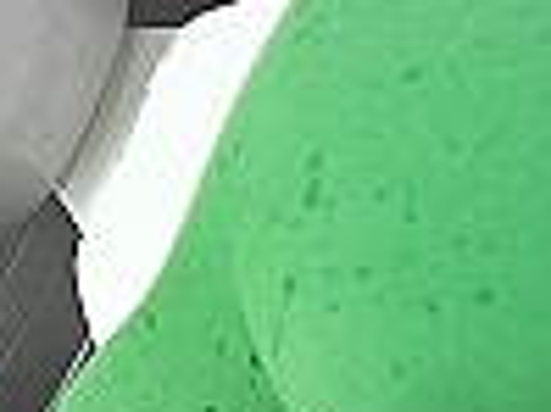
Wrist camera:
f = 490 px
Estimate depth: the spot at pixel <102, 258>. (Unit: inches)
16.6
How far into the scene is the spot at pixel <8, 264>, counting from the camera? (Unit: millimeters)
787
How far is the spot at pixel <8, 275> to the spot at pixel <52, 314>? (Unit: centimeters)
13.5
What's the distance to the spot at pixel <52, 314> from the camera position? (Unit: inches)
35.2
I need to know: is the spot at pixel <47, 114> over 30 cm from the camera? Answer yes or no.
yes
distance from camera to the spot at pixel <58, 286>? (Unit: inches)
34.4
